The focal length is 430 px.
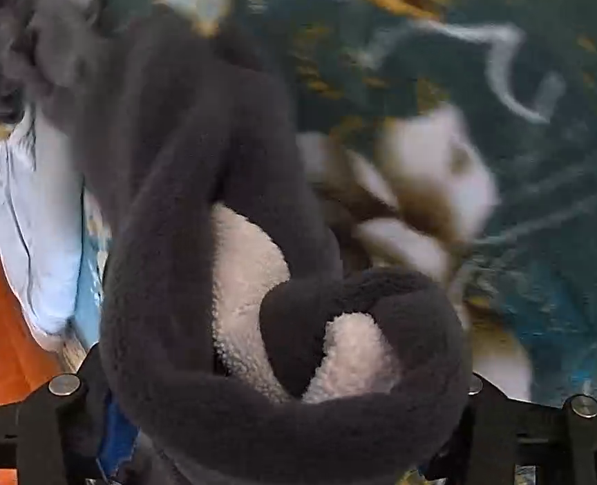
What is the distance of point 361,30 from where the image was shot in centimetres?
13.1

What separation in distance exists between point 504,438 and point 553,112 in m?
0.085

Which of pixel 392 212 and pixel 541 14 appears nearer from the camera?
pixel 541 14

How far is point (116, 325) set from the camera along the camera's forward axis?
0.268 ft

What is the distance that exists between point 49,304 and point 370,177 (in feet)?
2.000

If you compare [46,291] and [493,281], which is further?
[46,291]

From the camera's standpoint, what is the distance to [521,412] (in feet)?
0.248

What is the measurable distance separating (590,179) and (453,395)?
0.074 meters

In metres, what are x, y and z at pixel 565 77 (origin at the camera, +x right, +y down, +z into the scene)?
(0.075, -0.042, 0.093)

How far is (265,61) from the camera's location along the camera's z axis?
0.529 ft

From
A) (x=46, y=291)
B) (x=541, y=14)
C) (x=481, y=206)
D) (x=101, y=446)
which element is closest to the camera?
(x=101, y=446)

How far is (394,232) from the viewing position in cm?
15.0

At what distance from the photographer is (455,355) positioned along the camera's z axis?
3.08 inches

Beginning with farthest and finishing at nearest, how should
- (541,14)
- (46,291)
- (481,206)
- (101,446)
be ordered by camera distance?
(46,291)
(481,206)
(541,14)
(101,446)

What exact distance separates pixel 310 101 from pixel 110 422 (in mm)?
131

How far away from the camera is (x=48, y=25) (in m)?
0.249

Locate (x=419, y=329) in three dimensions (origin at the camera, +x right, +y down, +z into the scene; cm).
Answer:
(2.5, 1.8, 8.3)

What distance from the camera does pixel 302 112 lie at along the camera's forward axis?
0.161 metres

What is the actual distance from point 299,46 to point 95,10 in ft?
0.682

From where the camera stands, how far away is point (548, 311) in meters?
0.117

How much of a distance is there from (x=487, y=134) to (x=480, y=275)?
45mm

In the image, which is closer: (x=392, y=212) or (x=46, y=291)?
(x=392, y=212)

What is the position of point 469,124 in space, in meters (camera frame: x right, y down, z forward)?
(0.053, -0.034, 0.118)
